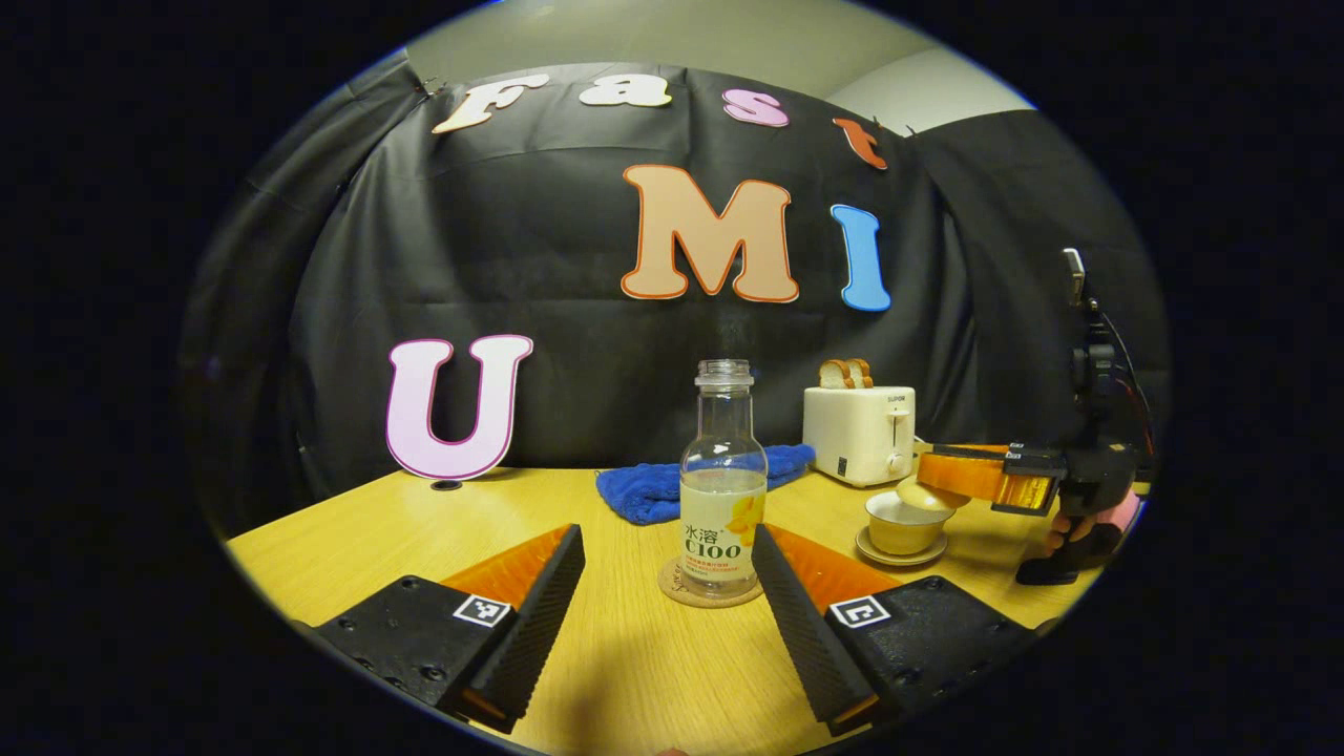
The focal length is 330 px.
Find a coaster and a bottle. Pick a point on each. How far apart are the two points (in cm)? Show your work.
Coaster: at (710, 591), depth ≈ 20.1 cm
Bottle: at (722, 494), depth ≈ 19.3 cm
Difference in the image plane ≈ 9.6 cm
Depth difference = 20.1 - 19.3 = 0.8 cm
Distance = √(difference in the image plane² + depth difference²) = √(9.6² + 0.8²) = 9.6 cm
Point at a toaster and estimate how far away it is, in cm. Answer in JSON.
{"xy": [859, 433], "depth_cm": 41.1}
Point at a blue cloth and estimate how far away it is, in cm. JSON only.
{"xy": [656, 491], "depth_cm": 38.0}
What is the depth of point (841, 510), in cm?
35.1
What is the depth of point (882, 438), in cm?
40.0
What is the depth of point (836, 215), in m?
0.647
